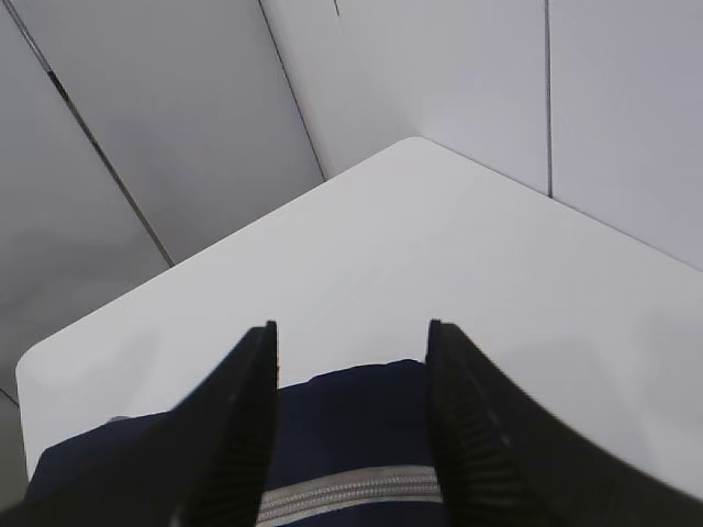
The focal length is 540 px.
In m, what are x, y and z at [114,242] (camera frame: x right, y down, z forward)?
(-0.469, -0.003, 1.064)

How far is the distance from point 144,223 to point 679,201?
93.3 cm

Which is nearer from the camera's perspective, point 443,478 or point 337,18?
point 443,478

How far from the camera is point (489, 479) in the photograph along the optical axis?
2.90 inches

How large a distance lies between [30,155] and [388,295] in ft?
2.300

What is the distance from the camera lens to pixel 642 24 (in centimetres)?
41.8

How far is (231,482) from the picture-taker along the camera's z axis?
78 mm

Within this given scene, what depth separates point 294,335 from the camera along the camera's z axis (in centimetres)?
56.2

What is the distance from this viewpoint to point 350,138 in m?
1.048

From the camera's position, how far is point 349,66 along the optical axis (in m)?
0.889

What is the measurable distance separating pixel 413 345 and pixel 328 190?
321mm

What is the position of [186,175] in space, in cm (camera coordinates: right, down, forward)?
(-34.0, -13.9, 109.7)

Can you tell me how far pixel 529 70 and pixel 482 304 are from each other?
24.1cm

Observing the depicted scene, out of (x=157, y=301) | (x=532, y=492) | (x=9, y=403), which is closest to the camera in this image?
(x=532, y=492)

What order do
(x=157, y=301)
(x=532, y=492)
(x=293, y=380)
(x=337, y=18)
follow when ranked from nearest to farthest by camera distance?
(x=532, y=492) → (x=293, y=380) → (x=157, y=301) → (x=337, y=18)

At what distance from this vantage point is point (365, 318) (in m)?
0.554

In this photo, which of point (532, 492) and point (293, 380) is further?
point (293, 380)

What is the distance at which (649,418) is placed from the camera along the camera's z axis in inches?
15.93

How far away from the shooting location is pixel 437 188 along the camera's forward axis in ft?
2.295

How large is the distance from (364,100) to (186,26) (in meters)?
0.358

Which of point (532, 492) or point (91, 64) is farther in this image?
point (91, 64)

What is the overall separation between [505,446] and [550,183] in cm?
58.7

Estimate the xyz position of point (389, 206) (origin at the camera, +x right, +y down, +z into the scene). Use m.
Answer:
(0.046, -0.048, 0.697)
